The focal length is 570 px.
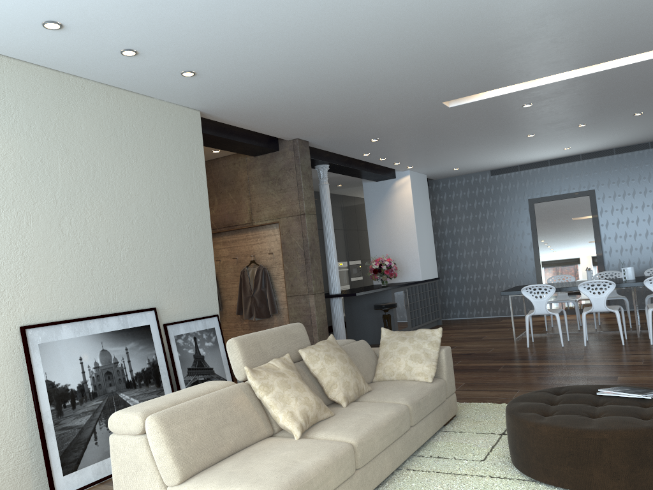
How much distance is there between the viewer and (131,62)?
13.9ft

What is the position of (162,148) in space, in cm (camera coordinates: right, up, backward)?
(-147, 87, -510)

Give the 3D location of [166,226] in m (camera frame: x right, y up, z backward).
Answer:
(-1.42, 0.17, -5.03)

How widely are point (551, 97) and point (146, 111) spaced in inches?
176

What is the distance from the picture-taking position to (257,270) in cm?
747

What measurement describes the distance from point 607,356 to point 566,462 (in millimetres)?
3958

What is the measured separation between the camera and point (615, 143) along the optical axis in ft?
32.6

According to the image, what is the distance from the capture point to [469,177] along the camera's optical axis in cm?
1179

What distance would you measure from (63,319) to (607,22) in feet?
15.4

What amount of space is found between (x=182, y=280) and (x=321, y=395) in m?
1.97

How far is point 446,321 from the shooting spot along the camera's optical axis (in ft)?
38.6

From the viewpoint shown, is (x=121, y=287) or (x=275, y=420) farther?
(x=121, y=287)

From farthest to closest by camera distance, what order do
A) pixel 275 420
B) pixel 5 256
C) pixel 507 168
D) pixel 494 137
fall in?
pixel 507 168 > pixel 494 137 > pixel 5 256 > pixel 275 420

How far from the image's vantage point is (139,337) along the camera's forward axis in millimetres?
4559

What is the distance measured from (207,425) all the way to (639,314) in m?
8.97

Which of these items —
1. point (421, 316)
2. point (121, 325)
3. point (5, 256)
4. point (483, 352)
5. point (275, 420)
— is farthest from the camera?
point (421, 316)

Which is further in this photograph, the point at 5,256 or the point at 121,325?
the point at 121,325

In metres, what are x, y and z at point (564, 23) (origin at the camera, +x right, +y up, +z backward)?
(1.83, 1.71, -4.36)

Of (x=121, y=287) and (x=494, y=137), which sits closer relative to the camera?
(x=121, y=287)

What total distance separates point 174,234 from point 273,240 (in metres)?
2.46

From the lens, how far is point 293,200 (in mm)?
7184

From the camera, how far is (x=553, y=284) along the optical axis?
866 centimetres

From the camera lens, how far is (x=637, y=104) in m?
7.23
